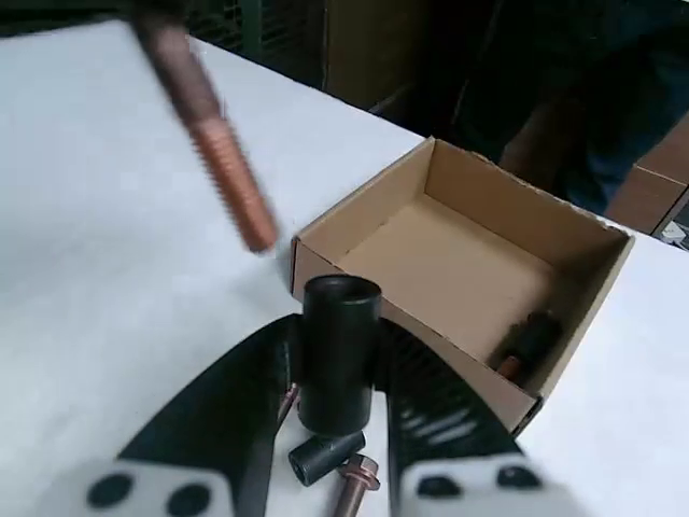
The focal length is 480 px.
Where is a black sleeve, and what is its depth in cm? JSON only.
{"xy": [336, 349], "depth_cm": 12.8}
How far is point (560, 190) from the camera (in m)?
0.974
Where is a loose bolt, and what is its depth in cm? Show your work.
Position in the image: (354, 488)
Opposite edges: (343, 484), (375, 490)
Apparent size = sqrt((375 - 343)^2 + (490 - 484)^2) = 33 px
True size ≈ 1.5 cm
Depth = focal length * true size / apparent size = 480 * 1.5 / 33 = 21.8 cm
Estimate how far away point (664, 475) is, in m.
0.255
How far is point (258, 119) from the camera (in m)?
0.449
